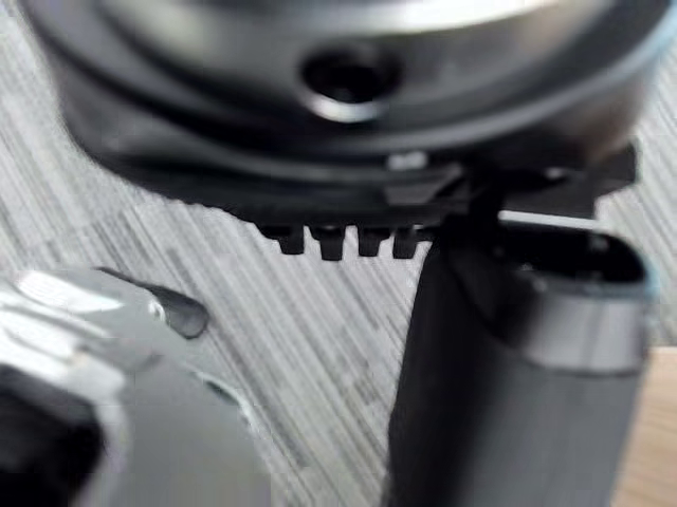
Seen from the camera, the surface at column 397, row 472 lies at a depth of 7 cm.
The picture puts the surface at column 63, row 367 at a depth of 13 cm.
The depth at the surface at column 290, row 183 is 5 cm.
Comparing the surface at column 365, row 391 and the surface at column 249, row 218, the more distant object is the surface at column 365, row 391.
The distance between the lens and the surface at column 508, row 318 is 4 cm.
